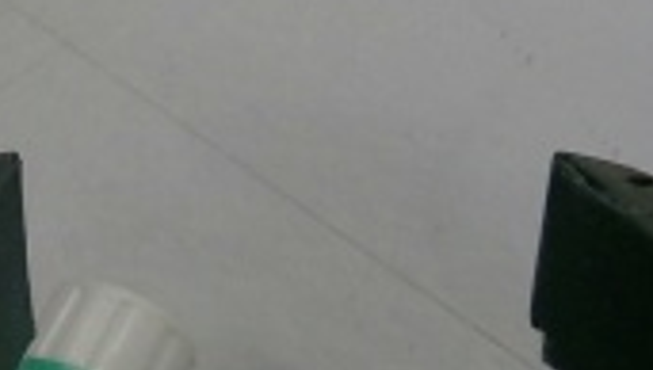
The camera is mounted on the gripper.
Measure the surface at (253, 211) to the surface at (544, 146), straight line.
6.7 cm

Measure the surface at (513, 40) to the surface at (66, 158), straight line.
11.2 cm

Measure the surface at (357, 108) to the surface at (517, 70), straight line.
4.2 cm

